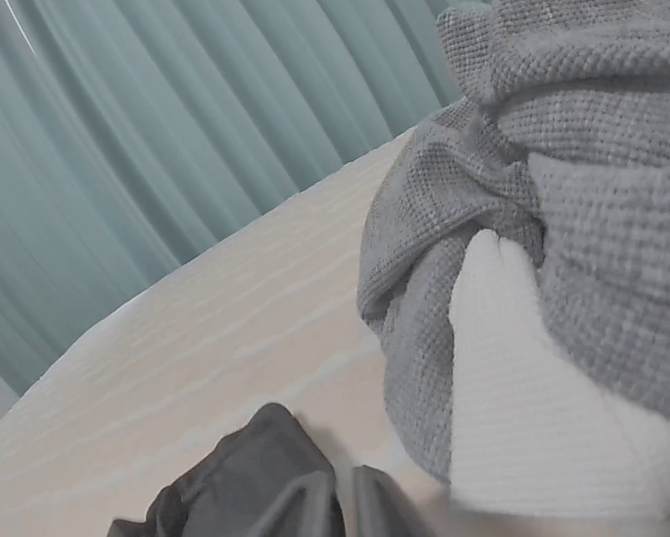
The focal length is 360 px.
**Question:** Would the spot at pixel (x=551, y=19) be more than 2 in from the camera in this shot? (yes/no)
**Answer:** yes

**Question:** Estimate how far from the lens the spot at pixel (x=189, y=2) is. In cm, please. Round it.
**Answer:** 106 cm

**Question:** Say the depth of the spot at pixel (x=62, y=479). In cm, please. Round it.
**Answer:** 26 cm

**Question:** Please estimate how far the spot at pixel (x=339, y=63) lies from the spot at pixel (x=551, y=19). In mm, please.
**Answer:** 1238 mm

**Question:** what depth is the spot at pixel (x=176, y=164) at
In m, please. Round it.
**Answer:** 1.29 m

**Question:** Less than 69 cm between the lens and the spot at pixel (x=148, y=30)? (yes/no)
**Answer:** no

